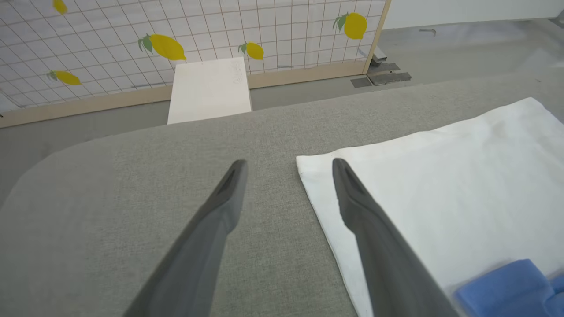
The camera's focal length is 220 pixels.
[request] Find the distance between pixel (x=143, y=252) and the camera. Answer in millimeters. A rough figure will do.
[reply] Roughly 180 mm.
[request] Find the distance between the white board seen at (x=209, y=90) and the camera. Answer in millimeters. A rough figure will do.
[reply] Roughly 612 mm.
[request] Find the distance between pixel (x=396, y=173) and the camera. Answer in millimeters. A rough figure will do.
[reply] Roughly 213 mm.
